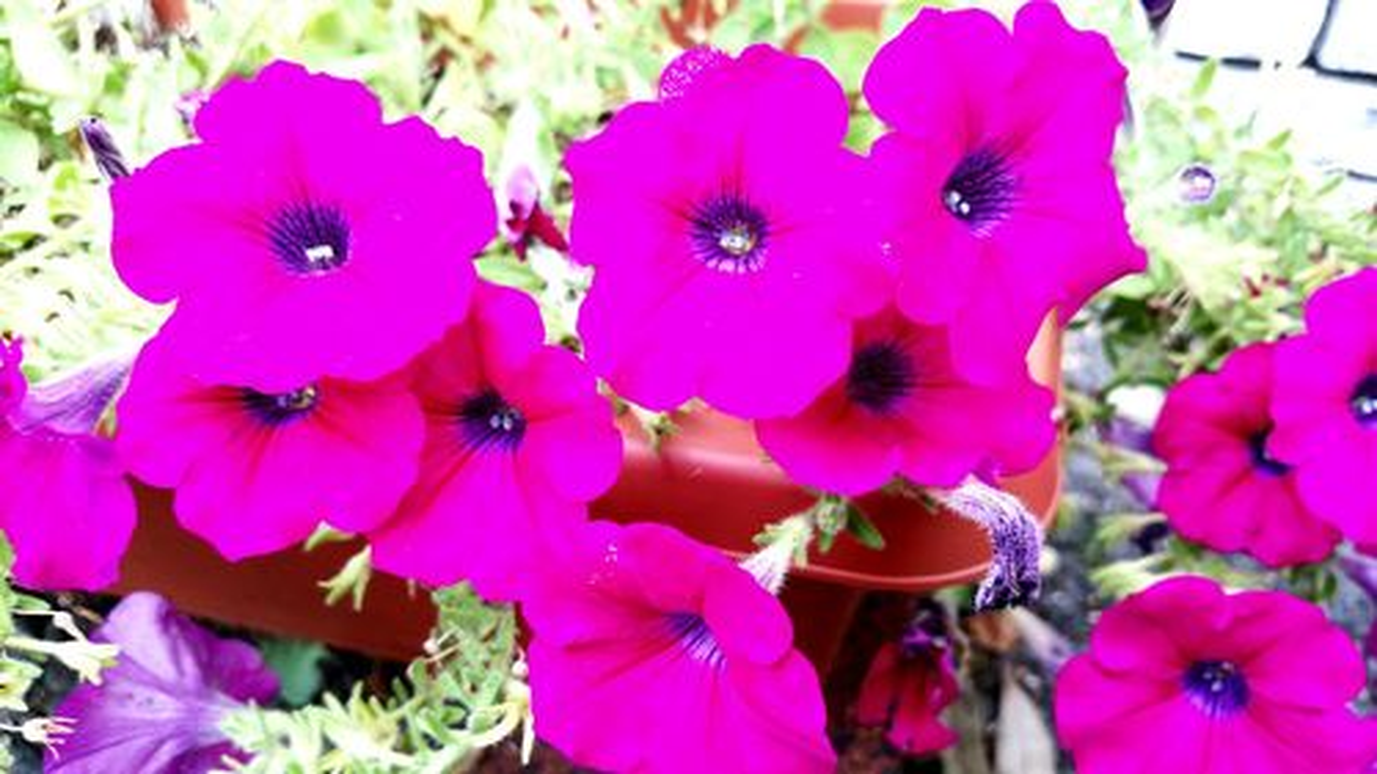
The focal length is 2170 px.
In this image, the depth of the orange clay planter located at [648, 491] is roughly 19.9 inches.
Judging by eye, the magenta flower located at [304, 232] is 17.2 inches from the camera.
The distance from the camera to the point at [232, 414] comes out to 17.3 inches.
The z-distance from the camera to the point at [841, 260] is 16.2 inches.
The 3D distance between the orange clay planter located at [648, 491] and the point at [841, 260] comes to 4.5 inches.
The point at [86, 571] has a depth from the camera of 17.8 inches.
From the lens, the point at [279, 505] is about 16.9 inches away.
